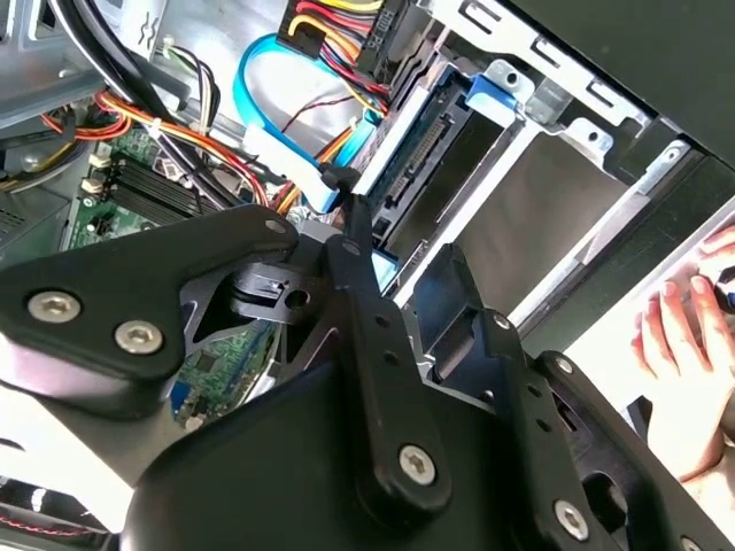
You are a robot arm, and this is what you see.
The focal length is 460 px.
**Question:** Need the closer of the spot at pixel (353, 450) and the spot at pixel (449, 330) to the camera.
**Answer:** The spot at pixel (353, 450).

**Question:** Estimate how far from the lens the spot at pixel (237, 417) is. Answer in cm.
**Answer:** 6.8 centimetres.

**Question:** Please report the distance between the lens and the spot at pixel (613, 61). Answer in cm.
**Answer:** 12.8 centimetres.

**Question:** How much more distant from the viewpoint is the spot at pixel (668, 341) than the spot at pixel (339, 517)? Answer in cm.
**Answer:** 29.9 centimetres.

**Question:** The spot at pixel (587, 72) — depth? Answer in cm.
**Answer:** 13.3 centimetres.

